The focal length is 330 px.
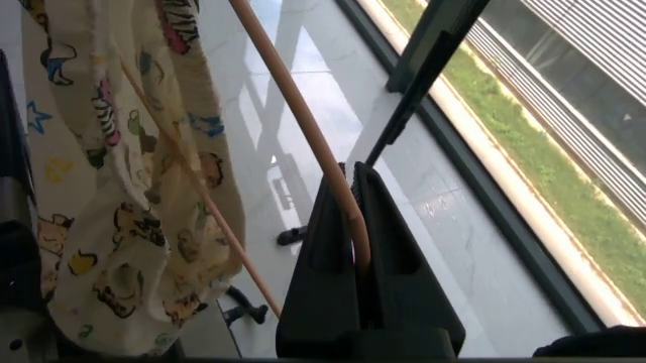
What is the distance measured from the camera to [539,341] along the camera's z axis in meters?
0.929

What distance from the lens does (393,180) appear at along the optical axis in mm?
1150

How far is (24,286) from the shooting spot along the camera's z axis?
0.277 meters
